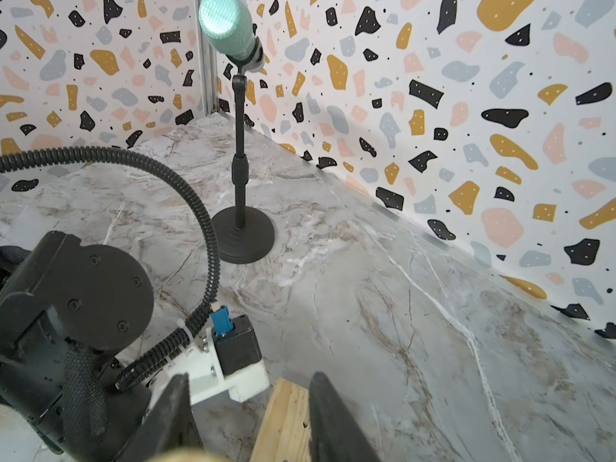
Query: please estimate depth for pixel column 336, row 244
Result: 22 in
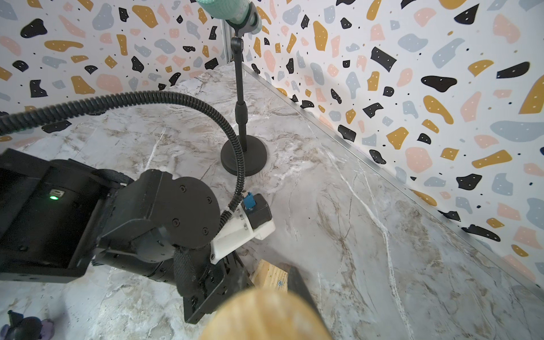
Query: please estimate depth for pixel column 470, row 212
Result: 17 in
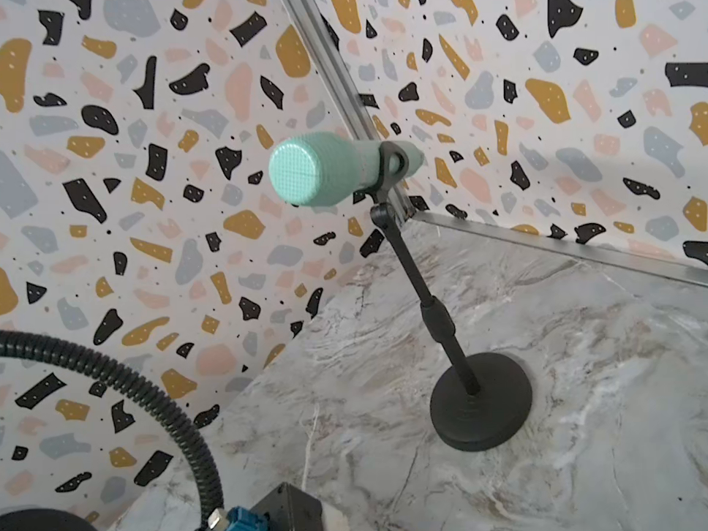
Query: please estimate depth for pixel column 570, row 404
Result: 18 in
